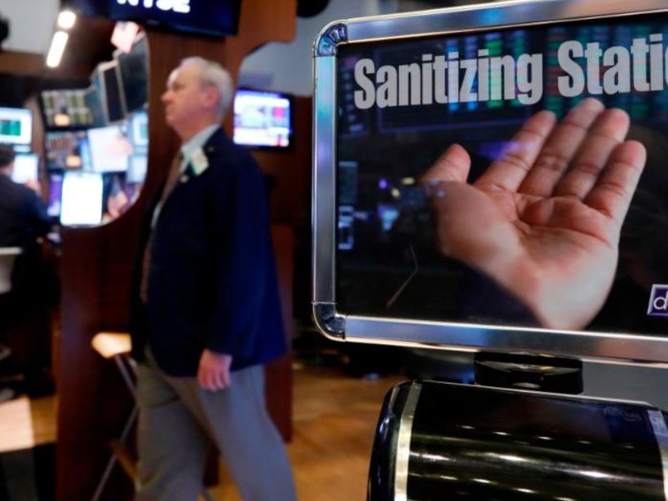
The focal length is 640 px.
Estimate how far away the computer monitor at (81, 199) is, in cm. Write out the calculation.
Opposite edges: (80, 171), (80, 226)
Physical size ≈ 35.7 cm
Apparent size = 226 − 171 = 55 px
Depth = focal length × physical size / apparent size = 640 × 35.7 / 55 = 415.4 cm
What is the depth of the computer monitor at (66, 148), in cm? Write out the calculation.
Opposite edges: (45, 150), (88, 150)
Physical size ≈ 33.3 cm
Apparent size = 88 − 45 = 43 px
Depth = focal length × physical size / apparent size = 640 × 33.3 / 43 = 495.6 cm
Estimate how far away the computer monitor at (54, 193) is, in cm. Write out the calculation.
Opposite edges: (56, 173), (53, 218)
Physical size ≈ 35.5 cm
Apparent size = √((56 − 53)² + (218 − 173)²) = 45 px
Depth = focal length × physical size / apparent size = 640 × 35.5 / 45 = 504.9 cm
